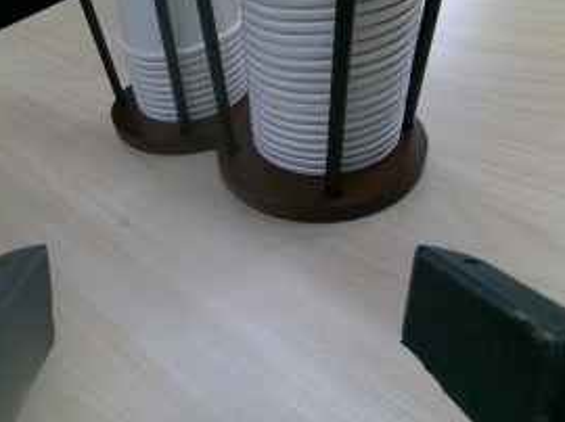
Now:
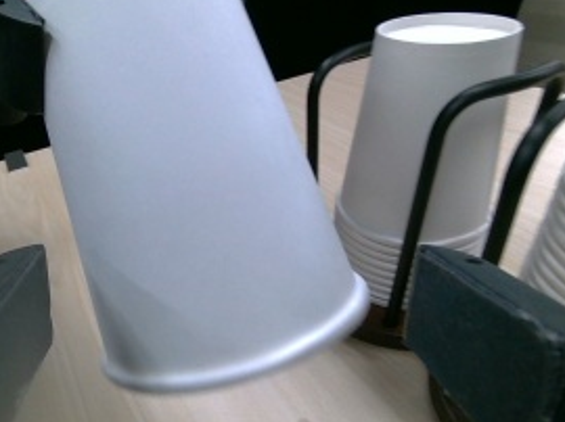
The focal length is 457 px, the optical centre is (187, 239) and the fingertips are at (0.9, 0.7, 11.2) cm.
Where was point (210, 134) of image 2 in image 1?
out of view
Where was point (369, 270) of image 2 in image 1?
[149, 90]
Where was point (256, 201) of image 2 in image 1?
out of view
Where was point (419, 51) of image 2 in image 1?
out of view
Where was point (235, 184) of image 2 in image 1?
out of view
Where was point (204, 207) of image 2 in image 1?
out of view
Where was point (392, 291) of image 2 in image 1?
[175, 105]
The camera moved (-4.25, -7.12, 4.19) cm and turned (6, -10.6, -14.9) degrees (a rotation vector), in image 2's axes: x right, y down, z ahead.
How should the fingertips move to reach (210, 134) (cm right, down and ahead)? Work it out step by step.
In image 1: out of view, so can't triangulate
Depth by eye ≈ 10.5 cm
Right of the camera = (x − centre x) × depth ÷ focal length = (210 − 187) × 10.5 ÷ 457 = 0.5 cm
Down from the camera = (y − centre y) × depth ÷ focal length = (134 − 239) × 10.5 ÷ 457 = -2.4 cm
Offset = (right, down, depth) − fingertips = (0.5, -2.4, 10.5) − (0.9, 0.7, 11.2) = (-0.4, -3.1, -0.7) cm
Would the fingertips close on that exact spot? no
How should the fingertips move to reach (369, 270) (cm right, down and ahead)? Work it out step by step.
In image 1: (149, 90)
Lens distortion: small
Without the rotation = (149, 90) rotated by (-6, 10.6, 14.9) degrees = (266, 146)
Parallax in y = 146 − 270 = -124 px
Pixels from centre = 146 − 239 = -93 px
Depth = (focal length × move down − pixels from centre × move ahead) ÷ parallax = (457 × (-7.12) − (-93) × 4.19) ÷ (-124) = (-3253.84 − (-389.67)) ÷ (-124) = -2864.17 ÷ (-124) = 23.1 cm
Right of the camera = (x − centre x) × depth ÷ focal length = (369 − 187) × 23.1 ÷ 457 = 9.2 cm
Down from the camera = (y − centre y) × depth ÷ focal length = (270 − 239) × 23.1 ÷ 457 = 1.6 cm
Offset = (right, down, depth) − fingertips = (9.2, 1.6, 23.1) − (0.9, 0.7, 11.2) = (8.3, 0.9, 11.9) cm
Would the fingertips close on that exact spot? no
